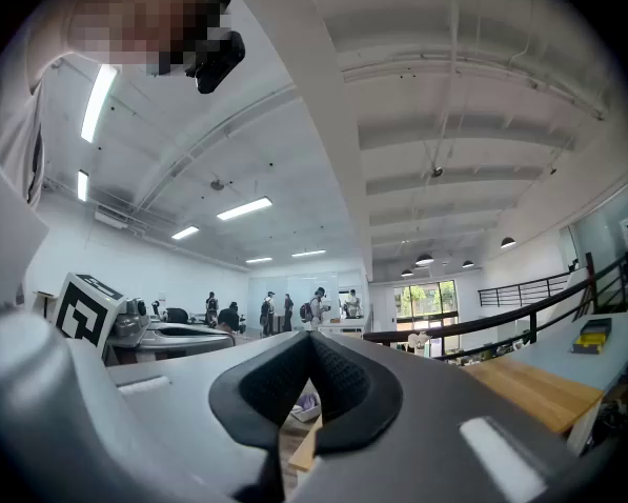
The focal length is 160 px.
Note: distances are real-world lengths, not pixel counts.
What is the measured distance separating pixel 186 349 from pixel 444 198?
17.641 feet

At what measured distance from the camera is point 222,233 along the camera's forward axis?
17.310ft

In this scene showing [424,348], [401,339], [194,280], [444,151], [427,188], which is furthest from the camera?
[194,280]

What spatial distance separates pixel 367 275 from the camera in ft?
18.859

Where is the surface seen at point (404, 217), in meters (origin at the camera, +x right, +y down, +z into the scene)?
(2.801, -1.053, 4.499)

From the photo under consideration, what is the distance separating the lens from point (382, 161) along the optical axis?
2.773 meters

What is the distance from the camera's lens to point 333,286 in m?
5.830

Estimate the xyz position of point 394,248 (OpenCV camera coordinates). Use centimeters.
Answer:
(342.3, -10.8, 632.1)

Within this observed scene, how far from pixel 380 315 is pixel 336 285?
260.3 cm

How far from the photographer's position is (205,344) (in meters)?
0.134

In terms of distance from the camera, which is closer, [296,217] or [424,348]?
[424,348]

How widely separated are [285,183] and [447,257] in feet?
23.574

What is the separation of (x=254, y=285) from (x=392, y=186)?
615.2 centimetres

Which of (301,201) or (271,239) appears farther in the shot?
(271,239)

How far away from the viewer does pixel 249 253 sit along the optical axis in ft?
22.099

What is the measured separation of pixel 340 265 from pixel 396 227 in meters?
2.439

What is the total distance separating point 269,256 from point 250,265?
92.5cm

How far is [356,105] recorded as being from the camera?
67.71 inches

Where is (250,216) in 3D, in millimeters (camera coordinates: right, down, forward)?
(-1863, -1044, 4435)

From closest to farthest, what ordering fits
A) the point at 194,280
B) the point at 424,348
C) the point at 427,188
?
the point at 424,348 < the point at 427,188 < the point at 194,280

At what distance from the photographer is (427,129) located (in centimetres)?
191.3

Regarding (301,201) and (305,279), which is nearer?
(301,201)

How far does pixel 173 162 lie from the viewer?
1971mm
